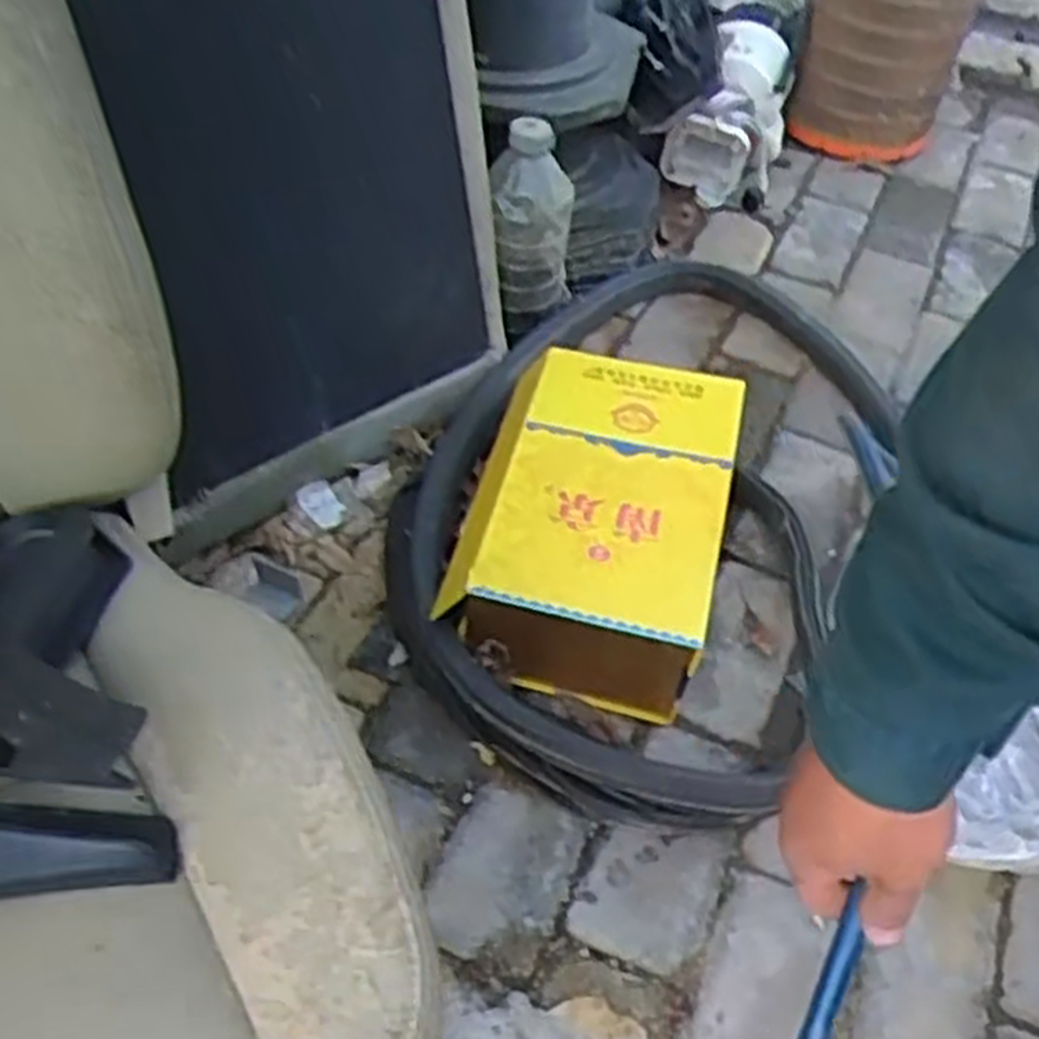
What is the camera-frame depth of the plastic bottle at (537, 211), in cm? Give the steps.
Opposite edges: (525, 116), (543, 315)
Physical span across the view ≈ 20.0 cm
Apparent span = √((543 − 525)² + (315 − 116)²) = 200 px
Focal length ≈ 1090 px
Distance from the camera = focal length × physical span ÷ apparent span = 1090 × 20.0 ÷ 200 = 109.0 cm
